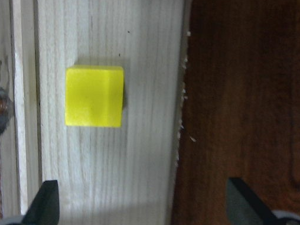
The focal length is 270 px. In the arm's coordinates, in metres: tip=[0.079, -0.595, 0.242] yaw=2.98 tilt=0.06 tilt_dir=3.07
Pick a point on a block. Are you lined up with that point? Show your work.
Block: at (94, 96)
Going straight down, the gripper lands at: (124, 127)
Error right in the picture ≈ -0.028 m
Error up in the picture ≈ 0.042 m
Picture right, in the arm's axes = (cos(yaw), sin(yaw)) = (cos(2.98), sin(2.98)) = (-0.987, 0.161)
Picture up, in the arm's axes = (-sin(yaw), cos(yaw)) = (-0.161, -0.987)
Move = error right × picture right + error up × picture up = -0.028 × (-0.987, 0.161) + 0.042 × (-0.161, -0.987) = (0.021, -0.046) m
Target = tip + move = (0.079, -0.595) + (0.021, -0.046) = (0.100, -0.641) m
Length of the move = √(0.021² + (-0.046)²) = 0.051 m
Lined up (within 0.02 m)? 0.051 ≥ 0.02, so no
